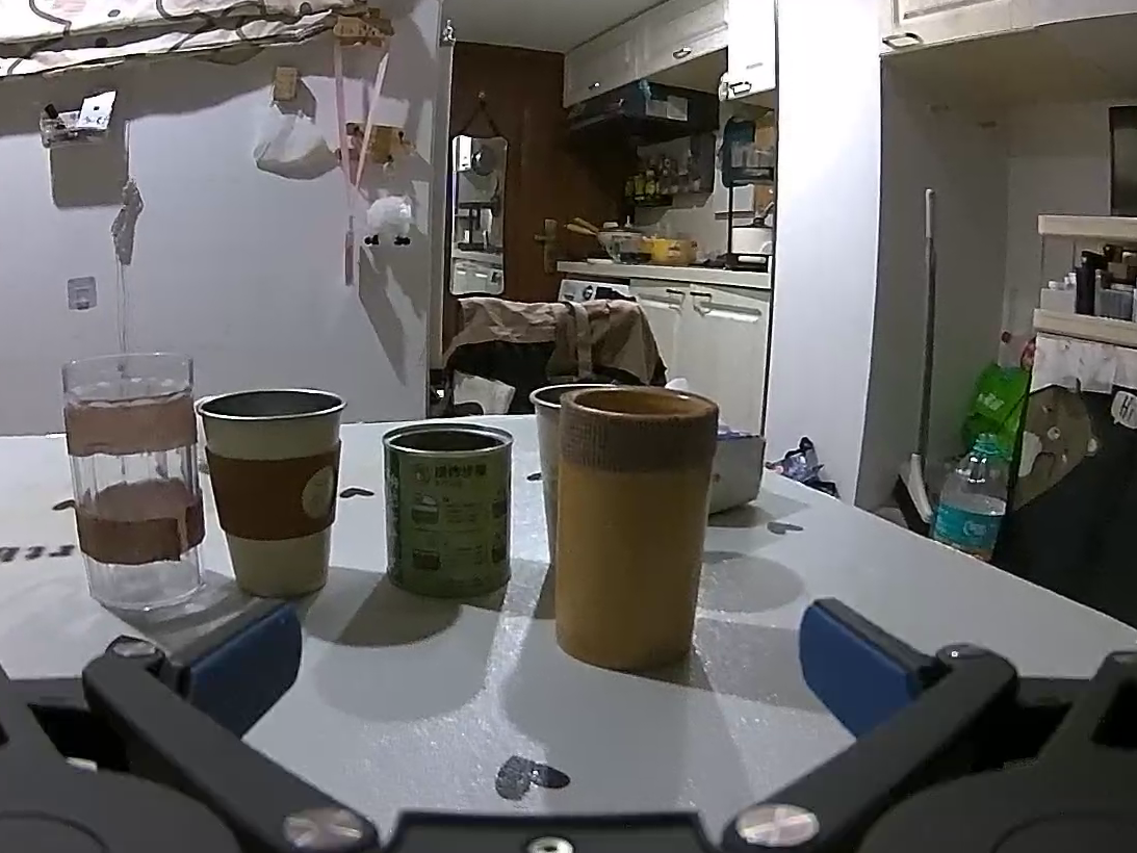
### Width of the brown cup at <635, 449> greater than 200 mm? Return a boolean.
False

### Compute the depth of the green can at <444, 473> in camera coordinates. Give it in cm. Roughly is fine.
39 cm.

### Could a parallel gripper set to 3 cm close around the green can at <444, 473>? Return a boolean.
False

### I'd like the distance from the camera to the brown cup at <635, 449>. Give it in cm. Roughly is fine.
31 cm.

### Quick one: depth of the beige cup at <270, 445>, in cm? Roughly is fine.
36 cm.

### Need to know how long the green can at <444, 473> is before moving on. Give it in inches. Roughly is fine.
4 in.

